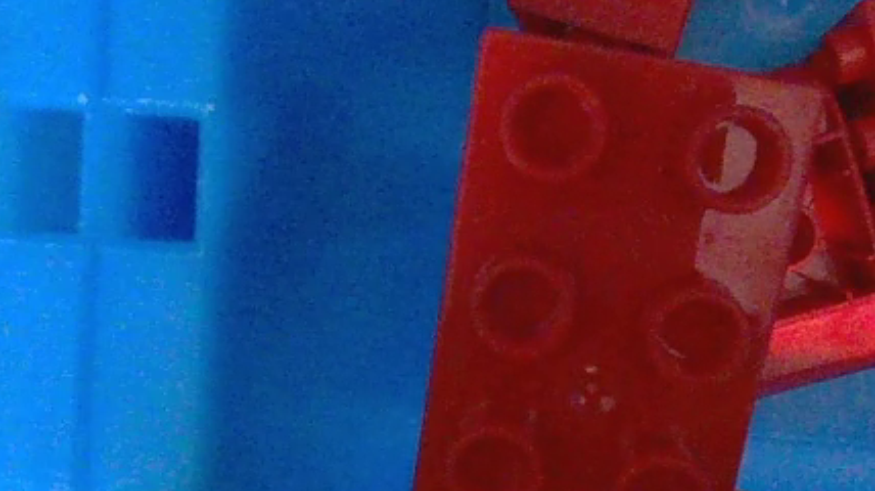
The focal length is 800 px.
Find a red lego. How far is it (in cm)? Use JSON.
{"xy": [632, 189], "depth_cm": 6.8}
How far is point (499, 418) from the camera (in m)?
0.070
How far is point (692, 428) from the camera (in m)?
0.071
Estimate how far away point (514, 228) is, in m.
0.068
